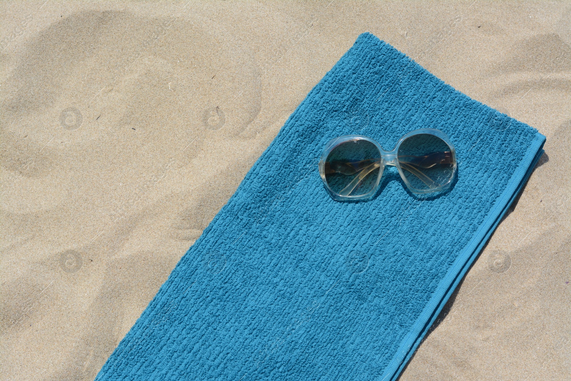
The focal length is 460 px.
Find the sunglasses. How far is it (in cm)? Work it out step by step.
Pixel: (370, 160)
Edge pixels: (319, 171), (455, 157)
Size in pixels = sqrt((455 - 319)**2 + (171 - 157)**2) = 137 px
Physical size ~ 14.2 cm
Distance = focal length * physical size / size in pixels = 460 * 14.2 / 137 = 47.7 cm
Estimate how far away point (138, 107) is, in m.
0.522
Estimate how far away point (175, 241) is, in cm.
50.7
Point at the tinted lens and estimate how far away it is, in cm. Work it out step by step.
Pixel: (353, 168)
Edge pixels: (333, 191), (373, 144)
Size in pixels = sqrt((373 - 333)**2 + (191 - 144)**2) = 62 px
Physical size ~ 6.4 cm
Distance = focal length * physical size / size in pixels = 460 * 6.4 / 62 = 47.5 cm
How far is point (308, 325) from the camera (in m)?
0.476
